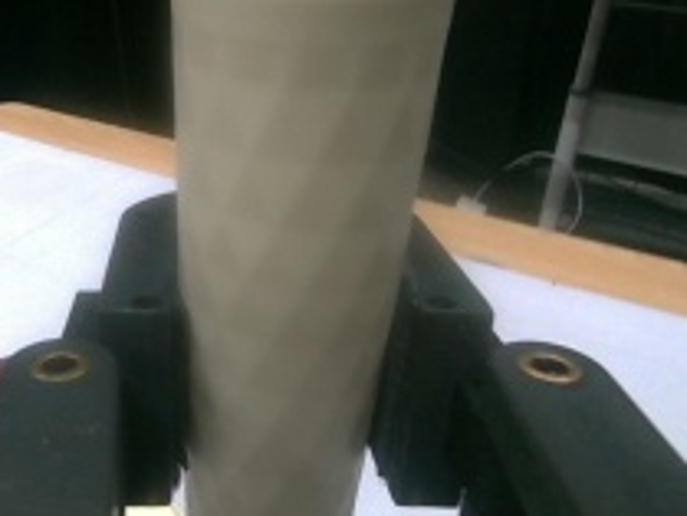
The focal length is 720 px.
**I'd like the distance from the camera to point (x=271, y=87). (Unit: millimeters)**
60mm

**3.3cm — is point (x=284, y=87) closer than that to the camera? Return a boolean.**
False

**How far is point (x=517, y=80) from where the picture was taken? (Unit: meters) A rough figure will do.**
1.74m

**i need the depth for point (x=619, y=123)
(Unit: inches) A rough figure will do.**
65in

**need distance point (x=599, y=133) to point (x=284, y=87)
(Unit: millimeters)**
1718mm

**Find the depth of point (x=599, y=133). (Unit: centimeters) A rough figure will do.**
167cm

